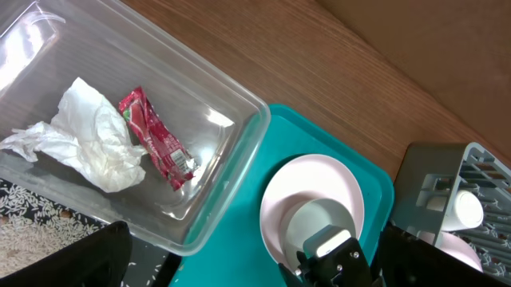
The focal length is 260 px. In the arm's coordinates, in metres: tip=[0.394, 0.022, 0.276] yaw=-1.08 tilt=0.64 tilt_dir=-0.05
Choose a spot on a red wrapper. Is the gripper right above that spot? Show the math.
Red wrapper: at (172, 160)
Spot straight below the gripper: (182, 184)
Error right in the image ~ -0.015 m
Error up in the image ~ 0.031 m
Image right, in the arm's axes = (cos(yaw), sin(yaw)) = (cos(-1.08), sin(-1.08)) = (0.471, -0.882)
Image up, in the arm's axes = (-sin(yaw), cos(yaw)) = (0.882, 0.471)
Move = error right * image right + error up * image up = -0.015 * (0.471, -0.882) + 0.031 * (0.882, 0.471) = (0.020, 0.028) m
Goal = tip + move = (0.394, 0.022) + (0.020, 0.028) = (0.414, 0.050) m
Length of the move = sqrt(0.020**2 + 0.028**2) = 0.034 m
Lined up (within 0.02 m)? 0.034 >= 0.02, so no
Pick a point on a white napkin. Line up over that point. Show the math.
White napkin: at (84, 139)
Spot straight below the gripper: (182, 184)
Error right in the image ~ -0.111 m
Error up in the image ~ 0.054 m
Image right, in the arm's axes = (cos(yaw), sin(yaw)) = (cos(-1.08), sin(-1.08)) = (0.471, -0.882)
Image up, in the arm's axes = (-sin(yaw), cos(yaw)) = (0.882, 0.471)
Move = error right * image right + error up * image up = -0.111 * (0.471, -0.882) + 0.054 * (0.882, 0.471) = (-0.005, 0.123) m
Goal = tip + move = (0.394, 0.022) + (-0.005, 0.123) = (0.389, 0.145) m
Length of the move = sqrt((-0.005)**2 + 0.123**2) = 0.123 m
Lined up before the move (within 0.02 m)? 0.123 >= 0.02, so no
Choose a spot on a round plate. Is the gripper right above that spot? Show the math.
Round plate: at (314, 178)
Spot straight below the gripper: (182, 184)
Error right in the image ~ 0.206 m
Error up in the image ~ 0.006 m
Image right, in the arm's axes = (cos(yaw), sin(yaw)) = (cos(-1.08), sin(-1.08)) = (0.471, -0.882)
Image up, in the arm's axes = (-sin(yaw), cos(yaw)) = (0.882, 0.471)
Move = error right * image right + error up * image up = 0.206 * (0.471, -0.882) + 0.006 * (0.882, 0.471) = (0.102, -0.179) m
Goal = tip + move = (0.394, 0.022) + (0.102, -0.179) = (0.496, -0.157) m
Length of the move = sqrt(0.102**2 + (-0.179)**2) = 0.206 m
Lined up (within 0.02 m)? 0.206 >= 0.02, so no
